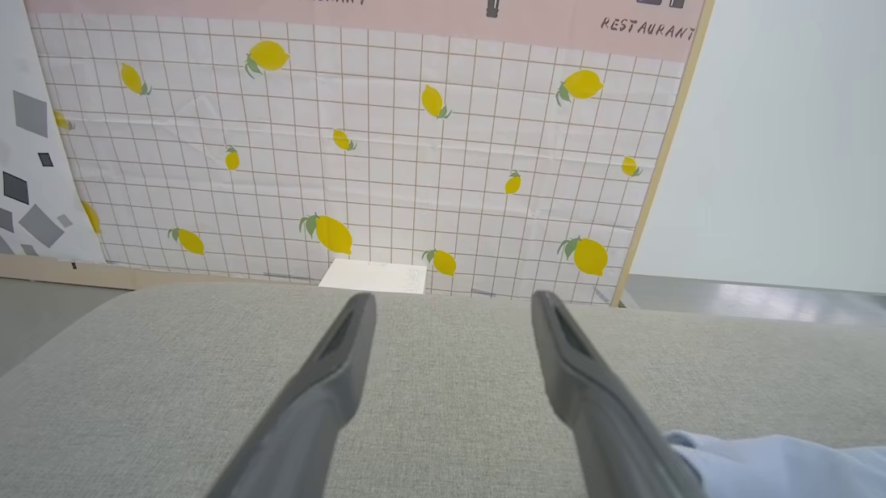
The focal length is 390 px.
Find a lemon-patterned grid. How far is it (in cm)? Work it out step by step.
Location: (368, 160)
Edges: (63, 134), (647, 181)
Span in the image = sqrt((647 - 63)^2 + (181 - 134)^2) = 586 px
Real span: about 123.1 cm
Distance = focal length * real span / span in the image = 390 * 123.1 / 586 = 81.9 cm
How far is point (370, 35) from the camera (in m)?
0.699
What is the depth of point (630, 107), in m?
0.746
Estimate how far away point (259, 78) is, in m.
0.737
